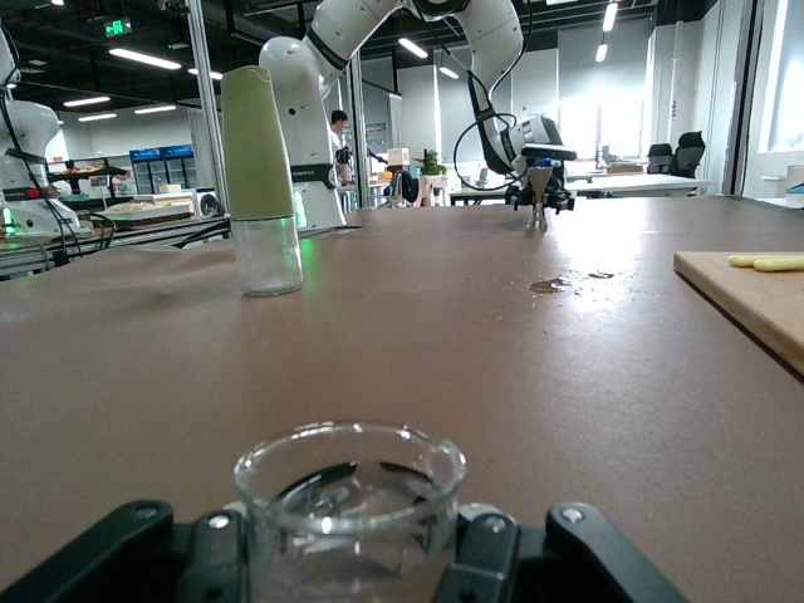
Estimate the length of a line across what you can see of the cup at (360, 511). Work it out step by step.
Physical size ≈ 5.2 cm
Opposite edges: (246, 511), (456, 511)
Size in the image = 456 - 246 = 210 px
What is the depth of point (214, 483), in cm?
20.5
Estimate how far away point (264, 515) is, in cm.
11.3
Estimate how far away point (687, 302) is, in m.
0.42
